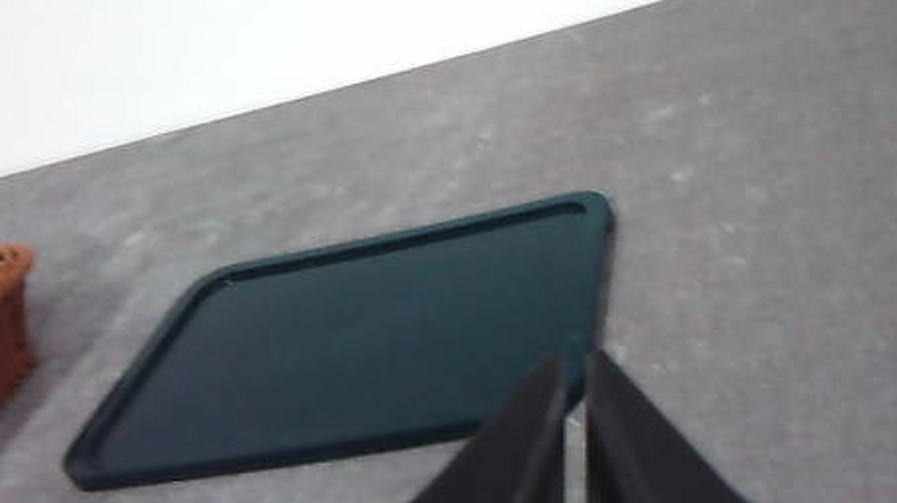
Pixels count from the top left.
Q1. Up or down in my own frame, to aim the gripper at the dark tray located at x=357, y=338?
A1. down

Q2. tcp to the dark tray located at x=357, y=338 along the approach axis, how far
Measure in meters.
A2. 0.282

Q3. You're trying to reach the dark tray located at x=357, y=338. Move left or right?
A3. left

